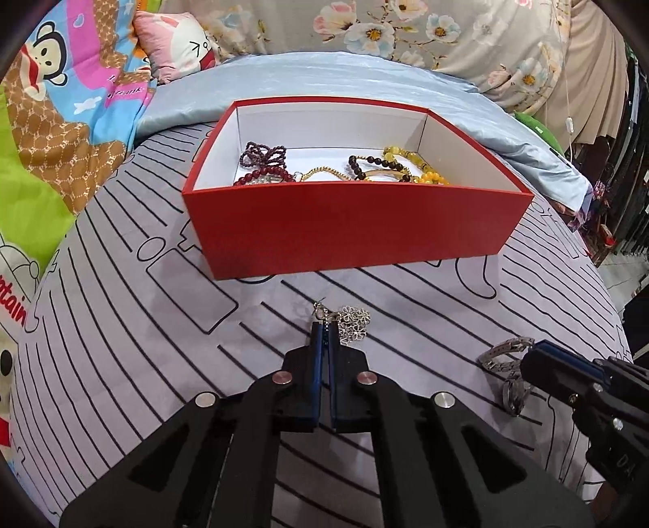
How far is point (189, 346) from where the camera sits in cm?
11.9

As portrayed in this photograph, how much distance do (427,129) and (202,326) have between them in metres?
0.308

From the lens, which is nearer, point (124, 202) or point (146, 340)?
point (146, 340)

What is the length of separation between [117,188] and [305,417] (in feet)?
1.022

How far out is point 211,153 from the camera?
14.3cm

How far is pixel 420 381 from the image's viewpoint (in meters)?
0.117

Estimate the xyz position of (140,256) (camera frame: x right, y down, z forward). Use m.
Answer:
(-0.140, -0.006, 0.153)

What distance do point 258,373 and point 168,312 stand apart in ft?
0.224

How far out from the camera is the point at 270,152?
224 millimetres

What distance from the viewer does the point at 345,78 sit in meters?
0.483

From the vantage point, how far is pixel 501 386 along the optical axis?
112 millimetres

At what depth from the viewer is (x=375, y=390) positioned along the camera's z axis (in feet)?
0.235

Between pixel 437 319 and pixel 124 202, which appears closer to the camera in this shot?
pixel 437 319

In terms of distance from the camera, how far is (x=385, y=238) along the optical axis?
0.142 m

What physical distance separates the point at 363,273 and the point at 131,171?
1.024 ft

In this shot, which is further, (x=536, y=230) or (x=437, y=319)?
(x=536, y=230)

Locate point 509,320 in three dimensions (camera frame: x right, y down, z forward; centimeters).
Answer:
(13.5, 4.1, 14.2)

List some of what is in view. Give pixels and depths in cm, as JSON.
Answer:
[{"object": "pendant", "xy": [353, 327], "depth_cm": 13.6}]
